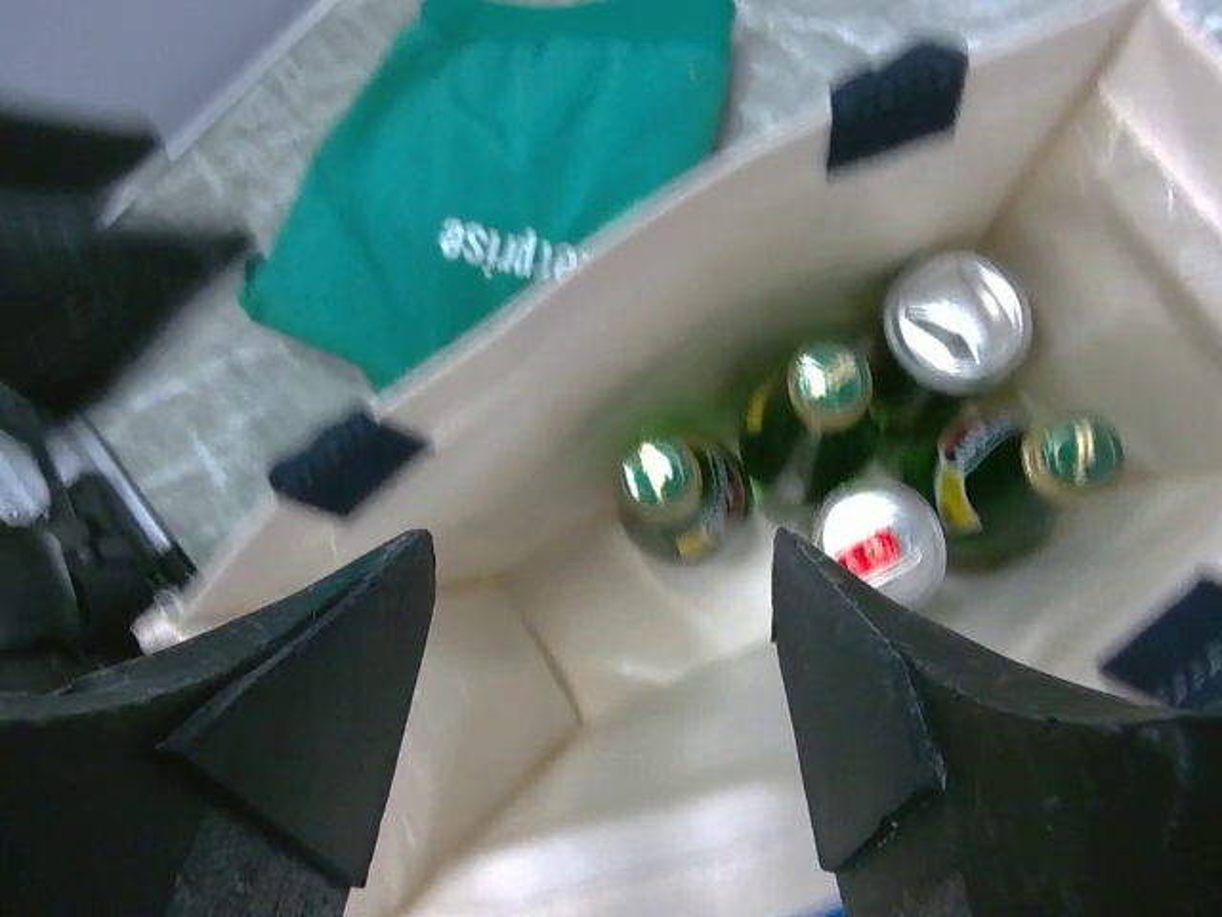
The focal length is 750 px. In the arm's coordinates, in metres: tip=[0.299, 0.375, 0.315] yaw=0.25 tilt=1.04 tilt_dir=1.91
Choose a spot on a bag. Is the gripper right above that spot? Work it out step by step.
Bag: at (600, 763)
Where the gripper would land: (690, 563)
Error right in the image ≈ -0.042 m
Error up in the image ≈ -0.089 m
Image right, in the arm's axes = (cos(yaw), sin(yaw)) = (cos(0.25), sin(0.25)) = (0.969, 0.247)
Image up, in the arm's axes = (-sin(yaw), cos(yaw)) = (-0.247, 0.969)
Move = error right × image right + error up × image up = -0.042 × (0.969, 0.247) + (-0.089) × (-0.247, 0.969) = (-0.019, -0.097) m
Target = tip + move = (0.299, 0.375) + (-0.019, -0.097) = (0.280, 0.278) m
Length of the move = √((-0.019)² + (-0.097)²) = 0.099 m
Lined up (within 0.02 m)? 0.099 ≥ 0.02, so no
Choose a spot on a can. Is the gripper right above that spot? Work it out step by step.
Can: at (875, 526)
Where the gripper would land: (690, 563)
Error right in the image ≈ 0.078 m
Error up in the image ≈ 0.014 m
Image right, in the arm's axes = (cos(yaw), sin(yaw)) = (cos(0.25), sin(0.25)) = (0.969, 0.247)
Image up, in the arm's axes = (-sin(yaw), cos(yaw)) = (-0.247, 0.969)
Move = error right × image right + error up × image up = 0.078 × (0.969, 0.247) + 0.014 × (-0.247, 0.969) = (0.072, 0.033) m
Target = tip + move = (0.299, 0.375) + (0.072, 0.033) = (0.371, 0.408) m
Length of the move = √(0.072² + 0.033²) = 0.079 m
Lined up (within 0.02 m)? 0.079 ≥ 0.02, so no
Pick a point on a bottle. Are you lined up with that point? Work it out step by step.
Bottle: at (684, 495)
Where the gripper would land: (690, 563)
Error right in the image ≈ 0.006 m
Error up in the image ≈ 0.022 m
Image right, in the arm's axes = (cos(yaw), sin(yaw)) = (cos(0.25), sin(0.25)) = (0.969, 0.247)
Image up, in the arm's axes = (-sin(yaw), cos(yaw)) = (-0.247, 0.969)
Move = error right × image right + error up × image up = 0.006 × (0.969, 0.247) + 0.022 × (-0.247, 0.969) = (0.000, 0.023) m
Target = tip + move = (0.299, 0.375) + (0.000, 0.023) = (0.299, 0.398) m
Length of the move = √(0.000² + 0.023²) = 0.023 m
Lined up (within 0.02 m)? 0.023 ≥ 0.02, so no
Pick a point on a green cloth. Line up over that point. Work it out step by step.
Green cloth: at (506, 128)
Where the gripper would land: (690, 563)
Error right in the image ≈ -0.109 m
Error up in the image ≈ 0.257 m
Image right, in the arm's axes = (cos(yaw), sin(yaw)) = (cos(0.25), sin(0.25)) = (0.969, 0.247)
Image up, in the arm's axes = (-sin(yaw), cos(yaw)) = (-0.247, 0.969)
Move = error right × image right + error up × image up = -0.109 × (0.969, 0.247) + 0.257 × (-0.247, 0.969) = (-0.169, 0.222) m
Target = tip + move = (0.299, 0.375) + (-0.169, 0.222) = (0.130, 0.597) m
Length of the move = √((-0.169)² + 0.222²) = 0.279 m
Lined up to begin with (within 0.02 m)? 0.279 ≥ 0.02, so no
